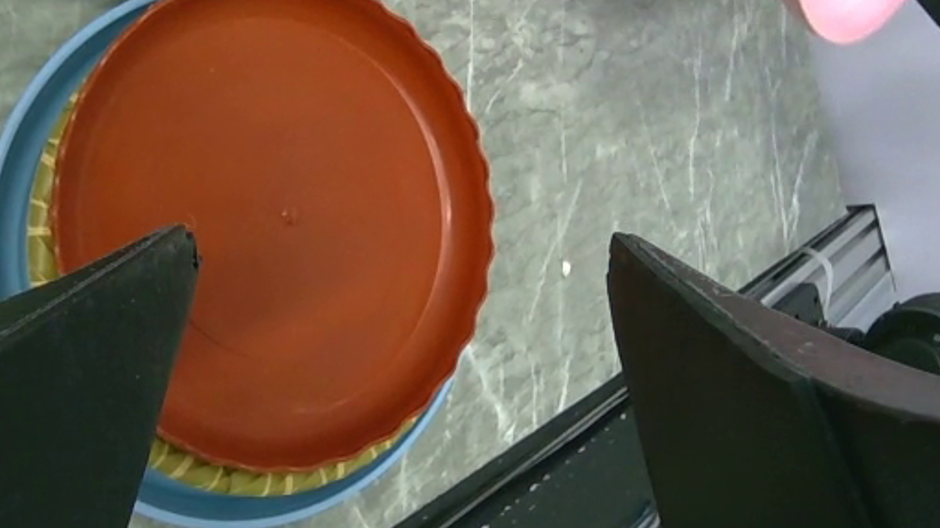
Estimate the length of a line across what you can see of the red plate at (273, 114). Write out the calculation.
True span ≈ 17.1 cm
Edges: (154, 6), (405, 418)
Span in the image = √((405 - 154)² + (418 - 6)²) = 482 px
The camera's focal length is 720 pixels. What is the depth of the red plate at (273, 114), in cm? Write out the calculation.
Distance from the camera = focal length · true span / span in the image = 720 · 17.1 / 482 = 25.5 cm
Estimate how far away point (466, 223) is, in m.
0.310
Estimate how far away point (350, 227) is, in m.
0.281
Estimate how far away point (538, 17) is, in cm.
42.4
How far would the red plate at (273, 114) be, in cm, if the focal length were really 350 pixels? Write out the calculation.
Distance from the camera = focal length · true span / span in the image = 350 · 17.1 / 482 = 12.4 cm
